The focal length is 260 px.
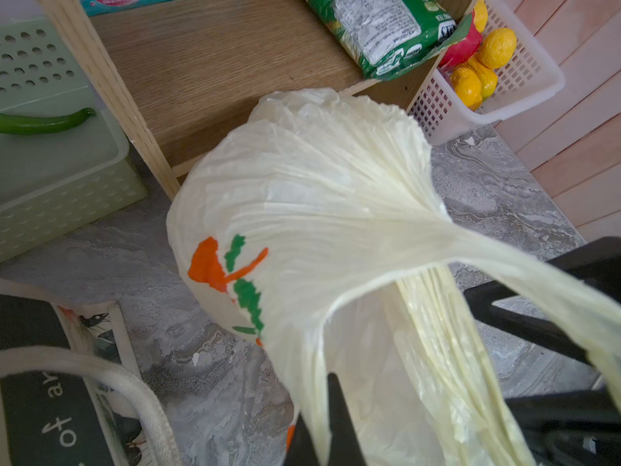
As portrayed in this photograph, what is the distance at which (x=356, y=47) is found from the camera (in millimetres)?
223

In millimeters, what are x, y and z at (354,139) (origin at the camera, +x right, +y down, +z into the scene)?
(20, -40, 119)

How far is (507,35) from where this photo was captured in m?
0.437

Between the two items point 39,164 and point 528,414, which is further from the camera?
point 39,164

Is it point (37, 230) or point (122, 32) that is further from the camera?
point (37, 230)

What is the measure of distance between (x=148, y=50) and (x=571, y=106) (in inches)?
25.35

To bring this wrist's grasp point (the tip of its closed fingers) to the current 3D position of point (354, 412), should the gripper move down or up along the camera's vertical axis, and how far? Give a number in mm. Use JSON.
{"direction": "down", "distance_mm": 25}

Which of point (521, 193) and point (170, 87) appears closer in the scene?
point (170, 87)

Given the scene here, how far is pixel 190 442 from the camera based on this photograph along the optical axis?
269 millimetres

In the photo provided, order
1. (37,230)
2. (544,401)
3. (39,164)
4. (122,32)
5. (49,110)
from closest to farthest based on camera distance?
1. (544,401)
2. (122,32)
3. (37,230)
4. (39,164)
5. (49,110)

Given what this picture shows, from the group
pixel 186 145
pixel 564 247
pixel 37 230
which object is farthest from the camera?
pixel 564 247

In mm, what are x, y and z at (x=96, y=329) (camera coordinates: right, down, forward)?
(-223, 94, 279)

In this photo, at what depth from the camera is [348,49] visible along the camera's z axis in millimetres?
229

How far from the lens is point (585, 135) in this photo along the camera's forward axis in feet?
1.468

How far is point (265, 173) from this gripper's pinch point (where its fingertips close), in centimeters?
8.4

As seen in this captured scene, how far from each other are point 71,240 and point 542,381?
2.091ft

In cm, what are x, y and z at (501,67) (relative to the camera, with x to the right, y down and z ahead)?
(36.6, -29.4, 48.6)

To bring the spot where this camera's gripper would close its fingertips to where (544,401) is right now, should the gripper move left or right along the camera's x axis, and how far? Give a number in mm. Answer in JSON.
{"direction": "right", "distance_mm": 74}

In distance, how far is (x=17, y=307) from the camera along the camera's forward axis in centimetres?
18.7

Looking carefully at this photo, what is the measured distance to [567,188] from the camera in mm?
496

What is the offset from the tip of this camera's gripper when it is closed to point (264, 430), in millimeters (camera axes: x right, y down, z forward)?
(-54, 149, 189)

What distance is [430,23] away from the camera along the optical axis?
230mm

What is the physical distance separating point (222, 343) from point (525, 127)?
66.9 cm

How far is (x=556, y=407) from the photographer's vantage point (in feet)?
0.255

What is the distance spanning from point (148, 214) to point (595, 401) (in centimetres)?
40.4

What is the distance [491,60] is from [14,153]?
28.57 inches

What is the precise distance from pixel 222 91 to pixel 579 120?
604 mm
